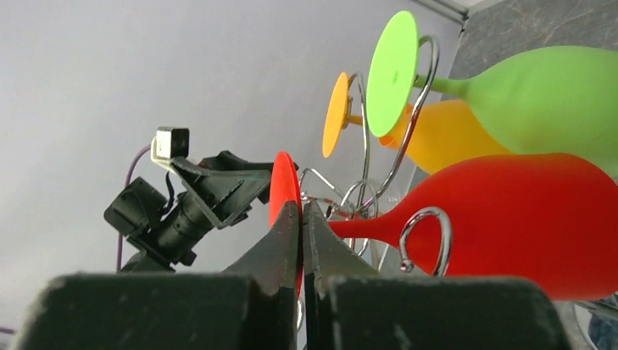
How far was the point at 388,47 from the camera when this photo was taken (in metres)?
0.241

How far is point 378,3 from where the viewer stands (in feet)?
2.691

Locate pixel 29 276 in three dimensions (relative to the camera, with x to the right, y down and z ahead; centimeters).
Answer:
(-57.3, 20.8, 74.4)

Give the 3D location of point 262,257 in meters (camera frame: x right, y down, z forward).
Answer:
(-0.011, 0.020, 0.089)

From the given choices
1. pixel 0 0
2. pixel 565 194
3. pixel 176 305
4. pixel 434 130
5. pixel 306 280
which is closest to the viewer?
pixel 176 305

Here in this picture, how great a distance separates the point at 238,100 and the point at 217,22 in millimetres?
164

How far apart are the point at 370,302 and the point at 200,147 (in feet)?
2.586

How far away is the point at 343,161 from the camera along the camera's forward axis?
2.825 ft

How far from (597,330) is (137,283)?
0.481 m

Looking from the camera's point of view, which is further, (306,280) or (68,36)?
(68,36)

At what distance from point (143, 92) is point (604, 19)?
77.6 centimetres

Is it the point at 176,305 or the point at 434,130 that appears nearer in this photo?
the point at 176,305

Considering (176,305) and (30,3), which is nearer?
(176,305)

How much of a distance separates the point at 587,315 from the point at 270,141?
61.3 centimetres

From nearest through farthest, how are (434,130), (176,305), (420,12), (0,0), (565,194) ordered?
(176,305) → (565,194) → (434,130) → (0,0) → (420,12)

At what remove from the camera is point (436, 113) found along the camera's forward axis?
1.051ft

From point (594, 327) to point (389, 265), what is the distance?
1.463 feet

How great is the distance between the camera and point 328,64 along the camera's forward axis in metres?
0.816

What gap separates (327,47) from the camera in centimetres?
81.0

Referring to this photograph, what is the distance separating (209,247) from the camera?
821 mm

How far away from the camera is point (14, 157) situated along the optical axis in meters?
0.702

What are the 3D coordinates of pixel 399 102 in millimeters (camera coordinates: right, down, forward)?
(49, -39, 199)

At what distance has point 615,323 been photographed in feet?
1.182
